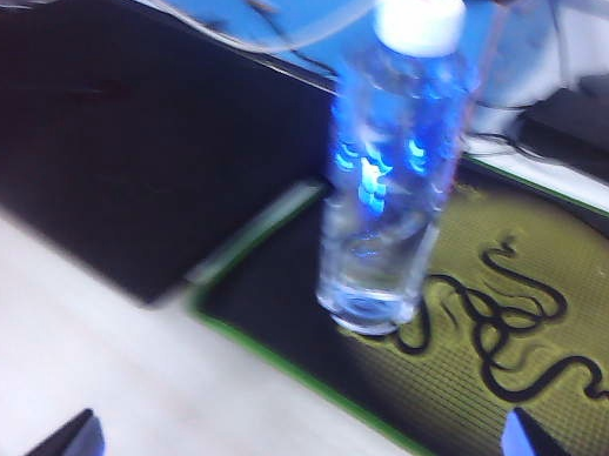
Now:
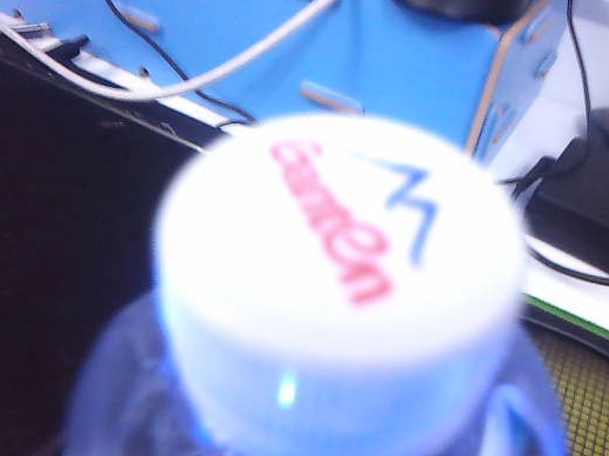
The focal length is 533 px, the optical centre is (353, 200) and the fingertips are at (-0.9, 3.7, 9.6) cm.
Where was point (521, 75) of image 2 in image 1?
[519, 40]
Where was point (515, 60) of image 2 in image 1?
[513, 26]
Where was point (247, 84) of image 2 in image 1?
[334, 48]
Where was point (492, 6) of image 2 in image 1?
out of view
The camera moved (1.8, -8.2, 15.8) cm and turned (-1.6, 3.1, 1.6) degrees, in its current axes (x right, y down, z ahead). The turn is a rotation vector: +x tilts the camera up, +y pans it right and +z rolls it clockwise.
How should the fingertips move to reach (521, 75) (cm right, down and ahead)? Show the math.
In image 1: (519, 40)
Lens distortion: small
With the camera's turn undone = (519, 40) rotated by (1.6, -3.1, -1.6) degrees = (485, 22)
Disparity in y = 22 − 75 = -53 px
Pixels from centre = 22 − 200 = -178 px
Depth = (focal length × move down − pixels from centre × move ahead) ÷ disparity = (533 × (-8.2) − (-178) × 15.8) ÷ (-53) = (-4370.6 − (-2812.4)) ÷ (-53) = -1558.2 ÷ (-53) = 29.4 cm
Right of the camera = (x − centre x) × depth ÷ focal length = (521 − 353) × 29.4 ÷ 533 = 9.3 cm
Down from the camera = (y − centre y) × depth ÷ focal length = (75 − 200) × 29.4 ÷ 533 = -6.9 cm
From the fingertips = (right, down, depth) − fingertips = (9.3, -6.9, 29.4) − (-0.9, 3.7, 9.6) = (10.2, -10.6, 19.8) cm
Between the fingers? no
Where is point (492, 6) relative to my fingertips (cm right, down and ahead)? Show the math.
In image 1: out of view, so can't triangulate
Estimated depth ≈ 23.9 cm
Right of the camera = (x − centre x) × depth ÷ focal length = (492 − 353) × 23.9 ÷ 533 = 6.2 cm
Down from the camera = (y − centre y) × depth ÷ focal length = (6 − 200) × 23.9 ÷ 533 = -8.7 cm
From the fingertips = (right, down, depth) − fingertips = (6.2, -8.7, 23.9) − (-0.9, 3.7, 9.6) = (7.1, -12.4, 14.3) cm
Between the fingers? no
